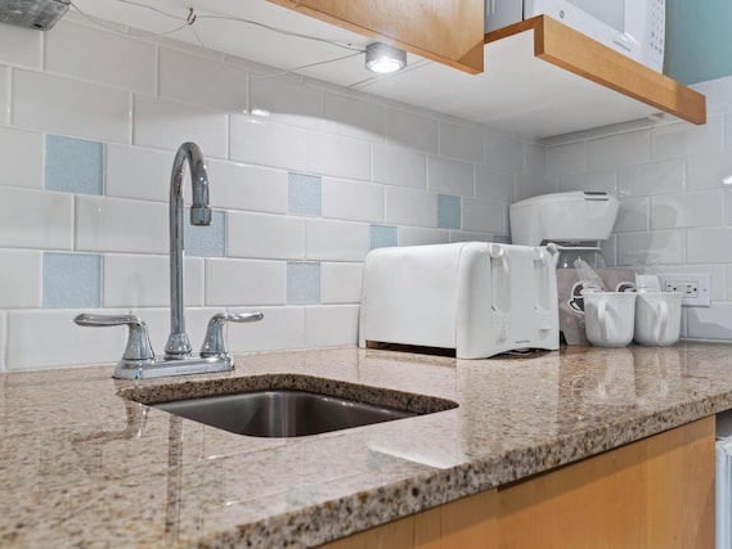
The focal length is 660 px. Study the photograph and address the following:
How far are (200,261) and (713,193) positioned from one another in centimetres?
126

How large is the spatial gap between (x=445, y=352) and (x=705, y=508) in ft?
1.80

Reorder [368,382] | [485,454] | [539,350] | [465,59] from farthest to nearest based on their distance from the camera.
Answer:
[539,350] > [465,59] > [368,382] > [485,454]

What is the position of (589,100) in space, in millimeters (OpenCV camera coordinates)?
(527, -409, 1535)

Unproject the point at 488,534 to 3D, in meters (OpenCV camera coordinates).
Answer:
(0.11, 0.23, 0.58)

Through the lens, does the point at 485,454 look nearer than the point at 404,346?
Yes

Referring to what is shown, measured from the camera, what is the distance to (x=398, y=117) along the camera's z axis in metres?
1.58

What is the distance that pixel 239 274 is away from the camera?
1.28 meters

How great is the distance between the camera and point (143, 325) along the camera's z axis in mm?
1017

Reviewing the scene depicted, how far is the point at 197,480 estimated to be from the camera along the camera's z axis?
479 millimetres

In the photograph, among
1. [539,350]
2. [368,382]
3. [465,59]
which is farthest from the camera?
[539,350]

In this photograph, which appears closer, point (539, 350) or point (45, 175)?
point (45, 175)

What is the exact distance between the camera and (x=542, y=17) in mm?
1172

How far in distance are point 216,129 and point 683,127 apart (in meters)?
1.20

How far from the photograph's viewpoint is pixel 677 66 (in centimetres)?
174

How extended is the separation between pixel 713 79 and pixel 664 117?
0.15 metres

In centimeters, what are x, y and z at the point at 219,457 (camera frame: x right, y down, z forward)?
(-12, 15, 54)

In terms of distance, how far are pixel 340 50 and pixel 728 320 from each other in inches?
45.4

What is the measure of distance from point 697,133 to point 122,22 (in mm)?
1371

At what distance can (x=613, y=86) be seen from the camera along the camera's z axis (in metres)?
1.39

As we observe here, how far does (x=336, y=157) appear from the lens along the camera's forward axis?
145 cm

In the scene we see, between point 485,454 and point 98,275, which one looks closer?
point 485,454

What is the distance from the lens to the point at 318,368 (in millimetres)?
1129
